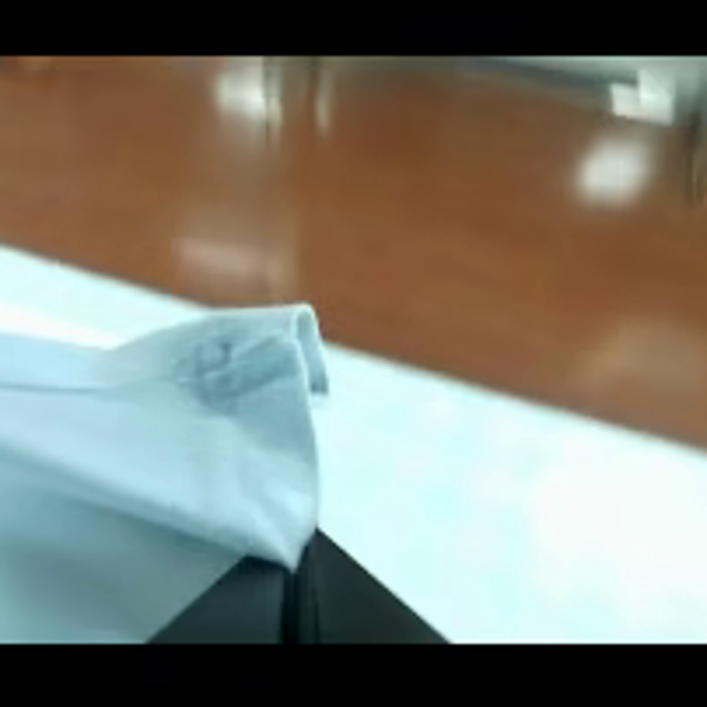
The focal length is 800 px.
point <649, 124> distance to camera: 131.5 centimeters
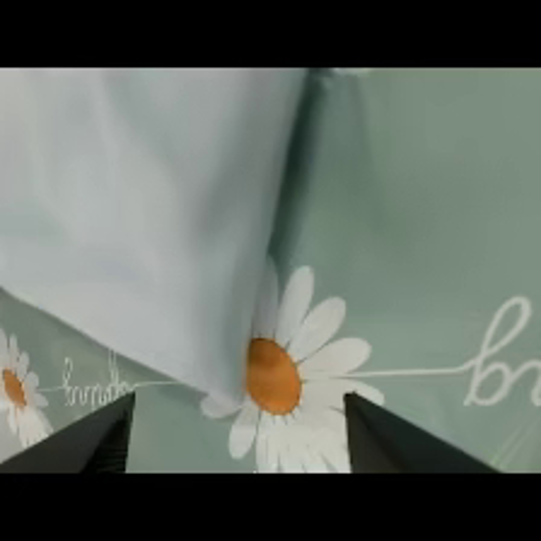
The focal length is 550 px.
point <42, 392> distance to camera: 46.6 centimeters
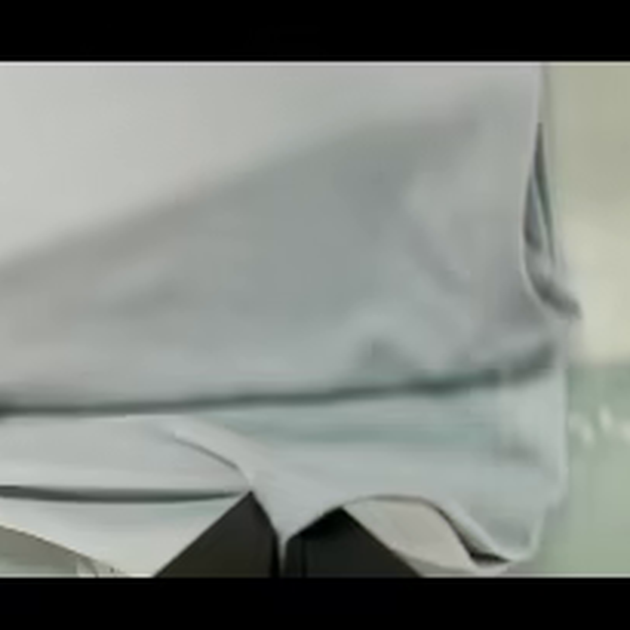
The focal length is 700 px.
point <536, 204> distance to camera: 22.6 centimeters
